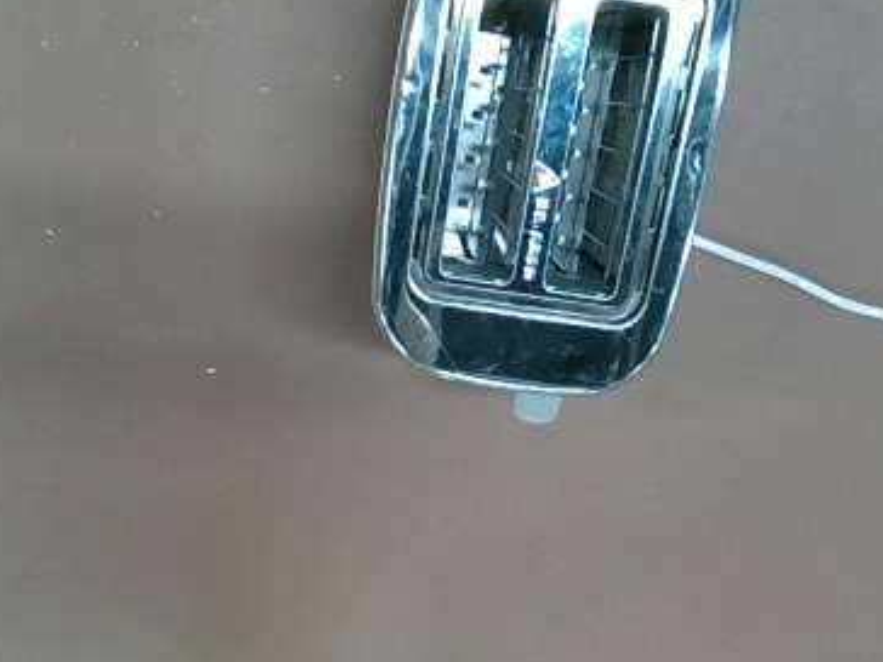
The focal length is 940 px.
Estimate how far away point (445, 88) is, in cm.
43.5
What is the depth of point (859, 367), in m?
0.660
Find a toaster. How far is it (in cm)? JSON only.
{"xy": [556, 120], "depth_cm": 43.7}
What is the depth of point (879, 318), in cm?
64.9
